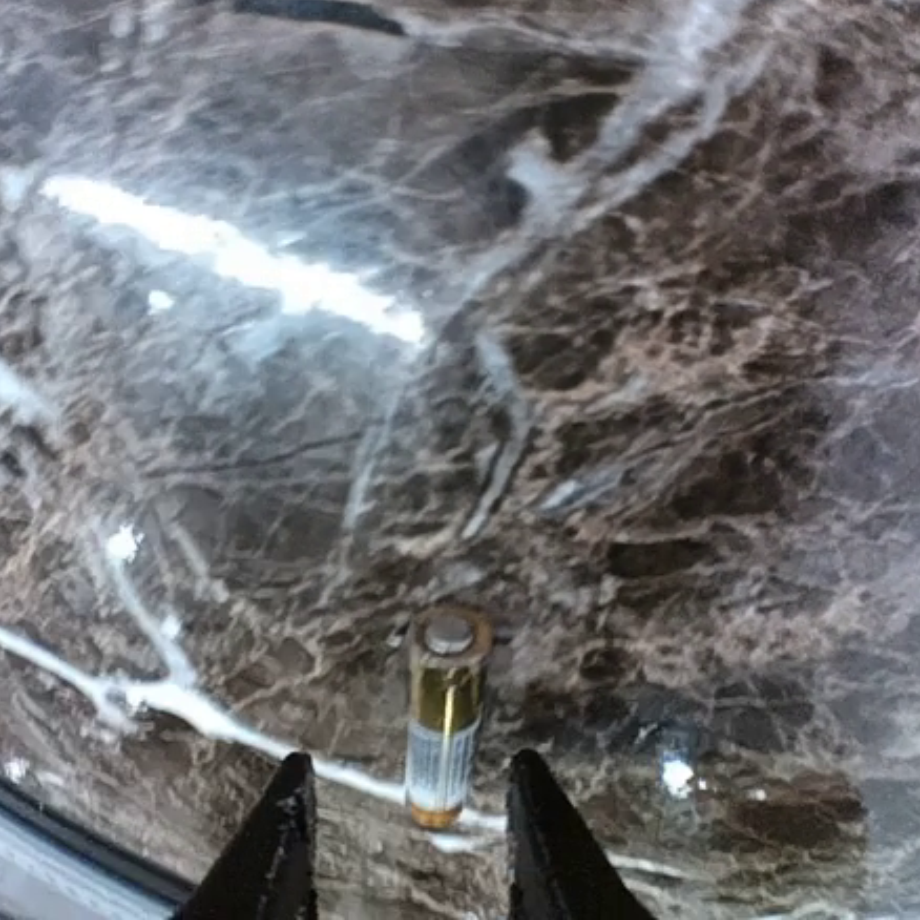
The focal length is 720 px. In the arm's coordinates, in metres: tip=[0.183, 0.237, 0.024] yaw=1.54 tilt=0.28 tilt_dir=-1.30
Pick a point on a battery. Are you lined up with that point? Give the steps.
Battery: at (450, 637)
Where the gripper would land: (416, 767)
Offset right in the image ≈ 0.003 m
Offset up in the image ≈ 0.026 m
Image right, in the arm's axes = (cos(yaw), sin(yaw)) = (cos(1.54), sin(1.54)) = (0.031, 1.000)
Image up, in the arm's axes = (-sin(yaw), cos(yaw)) = (-1.000, 0.031)
Move = offset right × image right + offset up × image up = 0.003 × (0.031, 1.000) + 0.026 × (-1.000, 0.031) = (-0.026, 0.004) m
New position = tip + move = (0.183, 0.237) + (-0.026, 0.004) = (0.157, 0.241) m
Distance to move = √((-0.026)² + 0.004²) = 0.026 m
Lined up (within 0.02 m)? 0.026 ≥ 0.02, so no
